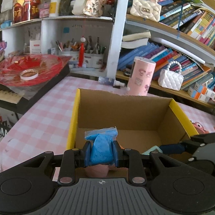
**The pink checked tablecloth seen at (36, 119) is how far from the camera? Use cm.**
Estimated at 31.7 centimetres.

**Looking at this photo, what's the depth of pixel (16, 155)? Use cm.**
Roughly 21.2 centimetres from the viewpoint.

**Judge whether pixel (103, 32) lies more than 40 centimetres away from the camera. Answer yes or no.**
yes

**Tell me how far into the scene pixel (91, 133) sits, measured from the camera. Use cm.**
The camera is 15.1 centimetres from pixel (91, 133).

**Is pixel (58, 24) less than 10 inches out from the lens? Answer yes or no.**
no

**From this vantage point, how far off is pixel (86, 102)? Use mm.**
The camera is 271 millimetres from pixel (86, 102).

